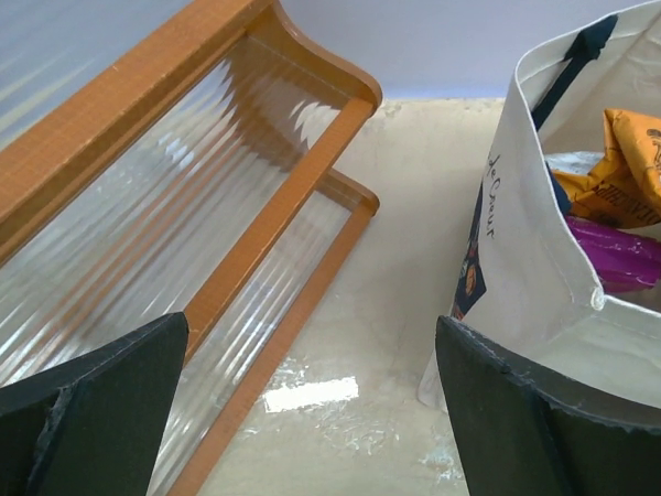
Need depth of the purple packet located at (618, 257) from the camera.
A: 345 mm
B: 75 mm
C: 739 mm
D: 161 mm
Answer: A
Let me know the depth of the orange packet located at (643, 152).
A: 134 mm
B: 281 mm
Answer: B
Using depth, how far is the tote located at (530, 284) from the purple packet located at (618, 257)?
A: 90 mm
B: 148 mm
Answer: B
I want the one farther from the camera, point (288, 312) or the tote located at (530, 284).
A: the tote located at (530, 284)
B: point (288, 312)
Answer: B
